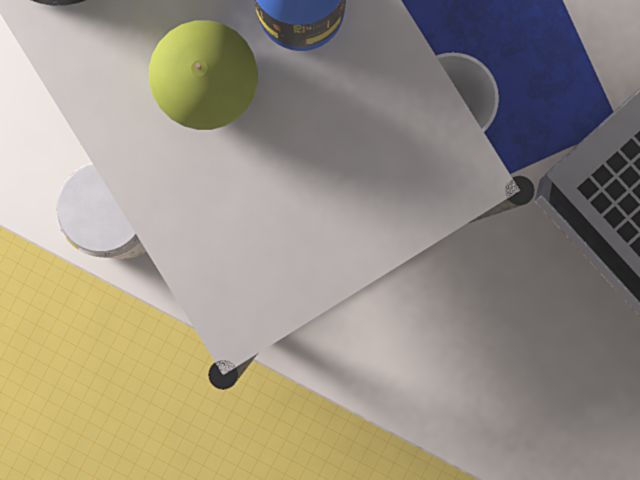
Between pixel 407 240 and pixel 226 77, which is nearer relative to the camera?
pixel 226 77

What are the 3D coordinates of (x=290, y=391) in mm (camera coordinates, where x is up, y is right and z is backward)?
(-232, -45, -2156)

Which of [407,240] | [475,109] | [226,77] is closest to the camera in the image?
[226,77]

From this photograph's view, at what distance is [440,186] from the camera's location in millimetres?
795

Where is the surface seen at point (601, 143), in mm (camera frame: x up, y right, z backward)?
(94, 275, -1374)

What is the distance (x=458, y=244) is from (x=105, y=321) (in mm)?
912

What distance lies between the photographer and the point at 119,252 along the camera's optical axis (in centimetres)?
126.2

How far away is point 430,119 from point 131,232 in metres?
0.508

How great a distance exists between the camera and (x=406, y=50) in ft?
2.614

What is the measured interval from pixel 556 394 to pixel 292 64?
2.239 feet

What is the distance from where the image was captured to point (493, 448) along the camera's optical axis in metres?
1.379

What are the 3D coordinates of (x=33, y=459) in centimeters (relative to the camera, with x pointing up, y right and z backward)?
(-33.6, -43.9, -215.4)

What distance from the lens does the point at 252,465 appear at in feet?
7.066

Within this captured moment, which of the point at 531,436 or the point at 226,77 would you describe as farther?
the point at 531,436

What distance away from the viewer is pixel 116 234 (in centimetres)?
124.5

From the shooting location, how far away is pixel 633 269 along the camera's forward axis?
1371mm

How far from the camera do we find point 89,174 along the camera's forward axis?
1.246 m

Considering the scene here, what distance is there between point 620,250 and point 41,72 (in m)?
0.739

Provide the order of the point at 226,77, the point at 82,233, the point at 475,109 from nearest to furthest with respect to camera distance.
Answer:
1. the point at 226,77
2. the point at 82,233
3. the point at 475,109

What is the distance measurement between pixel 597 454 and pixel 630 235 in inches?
8.55

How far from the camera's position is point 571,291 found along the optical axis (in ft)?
4.537

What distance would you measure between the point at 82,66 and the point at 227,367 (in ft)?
0.621
